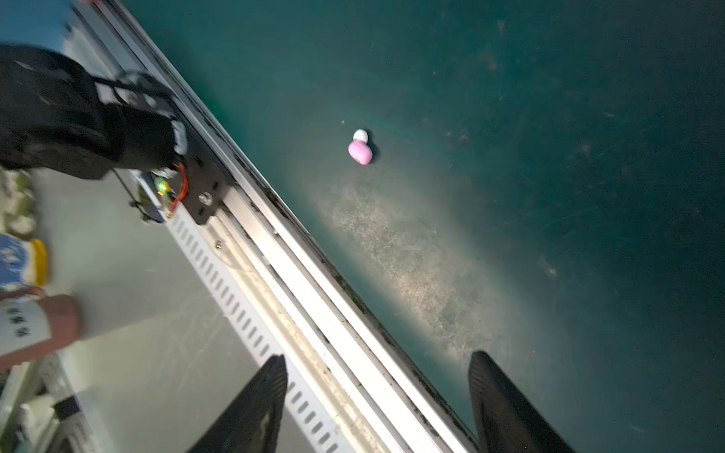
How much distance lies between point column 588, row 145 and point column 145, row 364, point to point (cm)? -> Around 55.2 centimeters, point to point.
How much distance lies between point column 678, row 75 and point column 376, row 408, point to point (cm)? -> Around 30.9 centimeters, point to point.
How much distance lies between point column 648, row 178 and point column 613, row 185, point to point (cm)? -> Around 1.7 centimeters, point to point.
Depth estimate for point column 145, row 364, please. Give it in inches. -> Looks like 15.6 inches.
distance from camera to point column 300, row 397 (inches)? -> I'd estimate 11.3 inches.
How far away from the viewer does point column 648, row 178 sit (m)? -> Somewhere near 0.163 meters.
